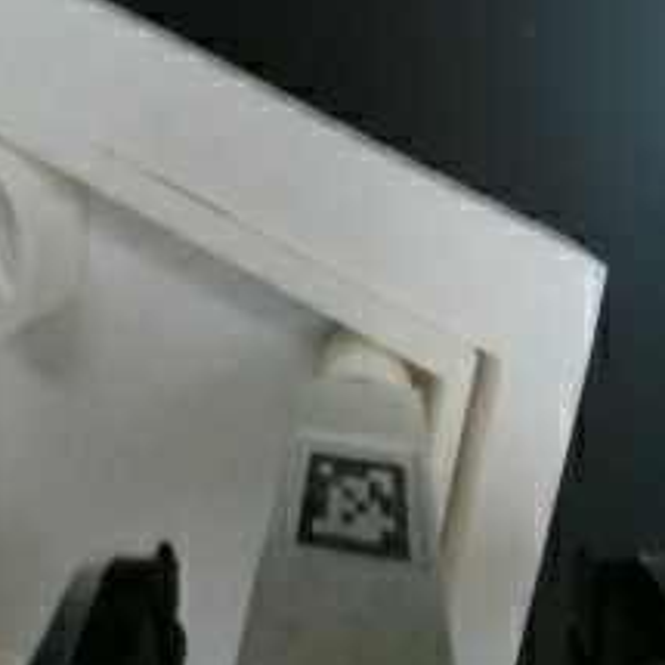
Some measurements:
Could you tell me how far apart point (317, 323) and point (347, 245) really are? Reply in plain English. The segment joining point (317, 323) and point (347, 245) has a length of 3.4 centimeters.
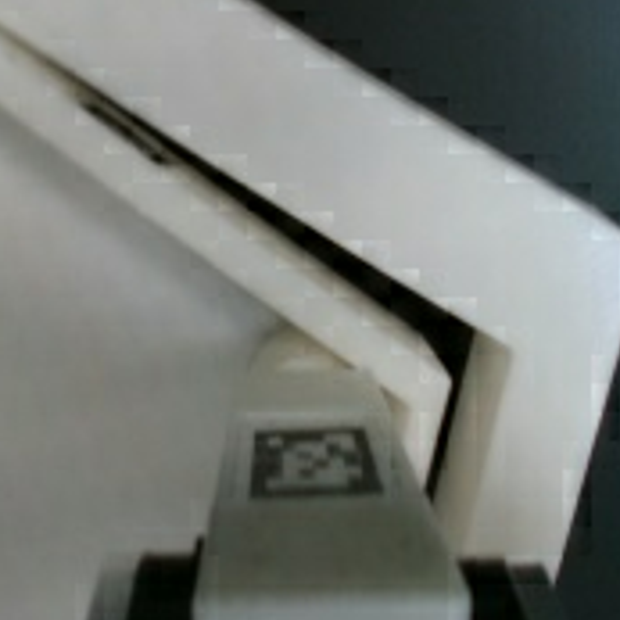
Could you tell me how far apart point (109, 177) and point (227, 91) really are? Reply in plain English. The segment joining point (109, 177) and point (227, 91) has a length of 2.8 centimeters.
